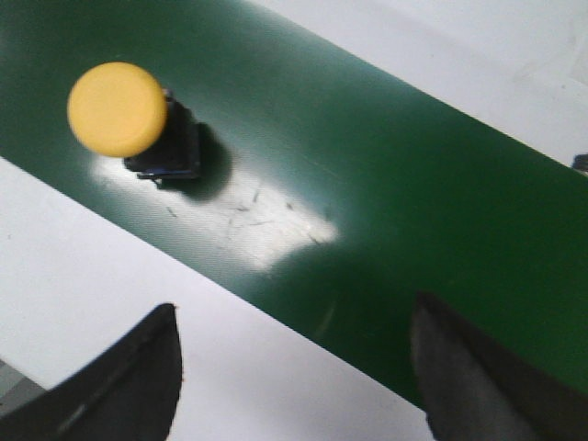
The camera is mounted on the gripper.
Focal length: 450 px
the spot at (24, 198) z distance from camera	32.7 cm
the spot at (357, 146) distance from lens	24.8 cm
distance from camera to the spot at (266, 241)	24.6 cm
